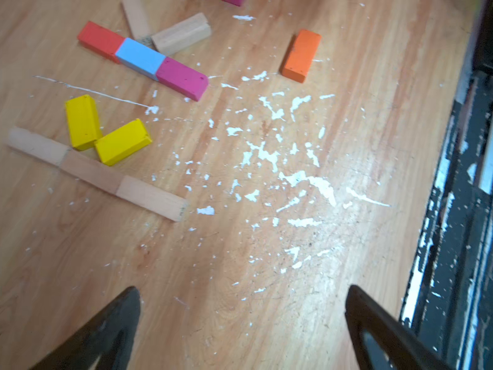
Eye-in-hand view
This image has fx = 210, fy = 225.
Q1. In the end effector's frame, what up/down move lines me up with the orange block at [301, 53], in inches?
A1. Shift 4.0 inches up.

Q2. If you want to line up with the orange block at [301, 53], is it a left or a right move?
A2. Going by the photo, right.

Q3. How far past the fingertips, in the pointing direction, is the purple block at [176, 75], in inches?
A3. Roughly 8.8 inches.

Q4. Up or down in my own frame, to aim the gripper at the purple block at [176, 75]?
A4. The gripper should go up.

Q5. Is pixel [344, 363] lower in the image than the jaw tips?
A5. Yes.

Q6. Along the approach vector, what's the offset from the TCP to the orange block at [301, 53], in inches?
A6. Around 9.5 inches forward.

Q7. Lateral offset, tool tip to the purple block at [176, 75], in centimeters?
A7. From here, 8.3 centimeters left.

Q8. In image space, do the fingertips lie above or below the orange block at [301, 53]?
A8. The fingertips appear below the orange block at [301, 53] in the frame.

